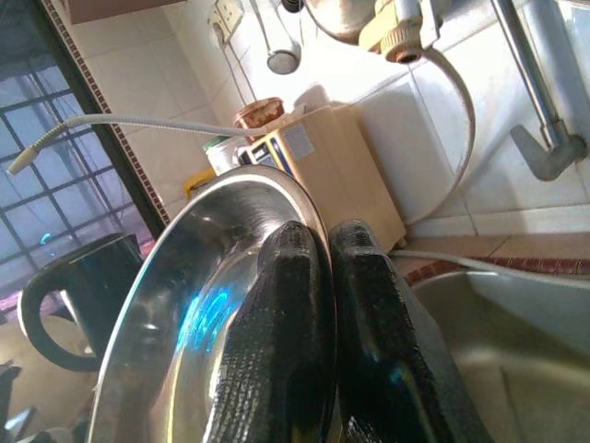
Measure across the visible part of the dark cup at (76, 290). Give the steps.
Physical size ≈ 20.3 cm
Edges: (48, 359), (97, 240)
Apparent size = √((97 - 48)² + (359 - 240)²) = 129 px
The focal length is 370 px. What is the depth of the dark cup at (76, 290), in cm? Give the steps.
Distance from the camera = focal length × physical size / apparent size = 370 × 20.3 / 129 = 58.2 cm
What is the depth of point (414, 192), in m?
0.627
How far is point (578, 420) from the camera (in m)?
0.402
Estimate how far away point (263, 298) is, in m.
0.066
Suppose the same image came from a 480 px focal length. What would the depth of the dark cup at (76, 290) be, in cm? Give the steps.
Distance from the camera = focal length × physical size / apparent size = 480 × 20.3 / 129 = 75.5 cm
